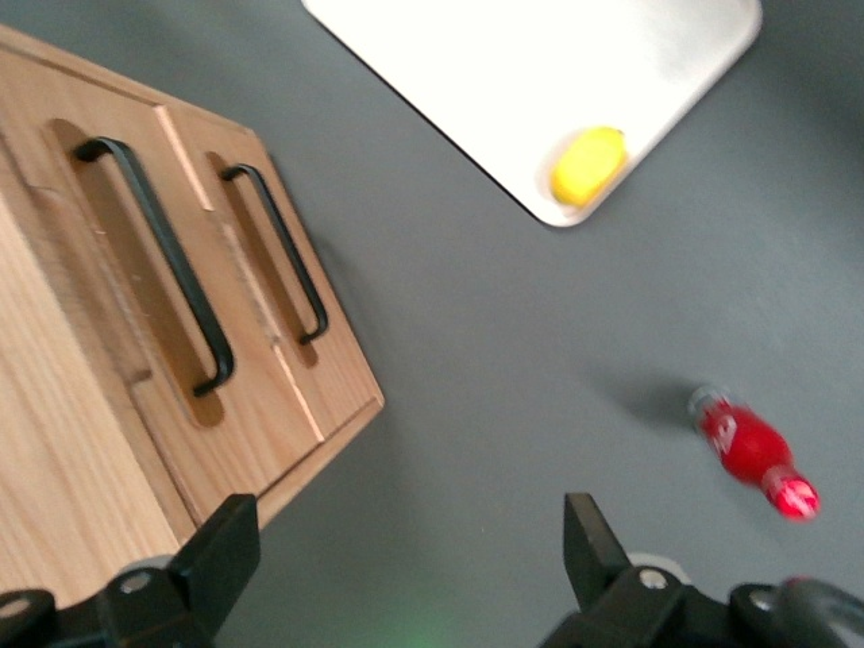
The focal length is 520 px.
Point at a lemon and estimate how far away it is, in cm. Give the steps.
Location: (596, 155)
Edges: (558, 201), (617, 130)
Span in pixels = √((617 - 558)² + (201 - 130)²) = 92 px
True span ≈ 8.0 cm
Depth = focal length × true span / span in pixels = 520 × 8.0 / 92 = 45.2 cm
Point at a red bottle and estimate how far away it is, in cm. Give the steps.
Location: (751, 448)
Edges: (736, 476), (775, 430)
Span in pixels = √((775 - 736)² + (476 - 430)²) = 60 px
True span ≈ 5.0 cm
Depth = focal length × true span / span in pixels = 520 × 5.0 / 60 = 43.3 cm
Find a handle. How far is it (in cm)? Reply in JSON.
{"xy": [95, 147], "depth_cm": 31.0}
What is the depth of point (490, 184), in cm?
53.6
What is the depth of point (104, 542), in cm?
27.7
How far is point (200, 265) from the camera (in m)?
0.387
